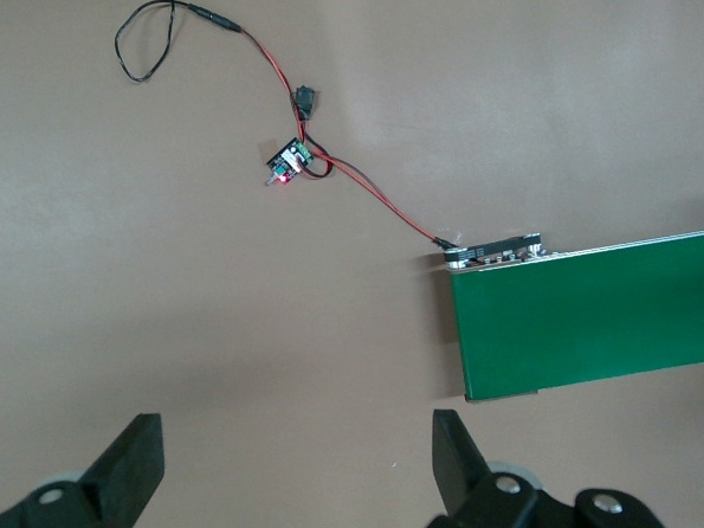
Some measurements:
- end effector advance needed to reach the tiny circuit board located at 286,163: 41 centimeters
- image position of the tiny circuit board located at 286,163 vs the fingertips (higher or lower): higher
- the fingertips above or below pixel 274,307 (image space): below
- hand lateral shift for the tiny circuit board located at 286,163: left: 4 centimeters
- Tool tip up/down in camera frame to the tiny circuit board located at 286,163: up
